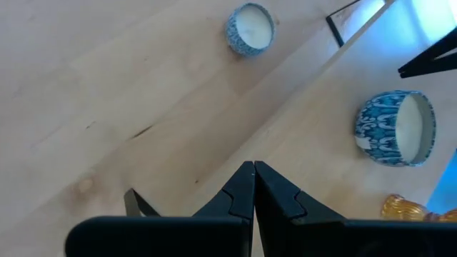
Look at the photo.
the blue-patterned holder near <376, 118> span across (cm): 6
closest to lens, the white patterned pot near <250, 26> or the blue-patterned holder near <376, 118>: blue-patterned holder
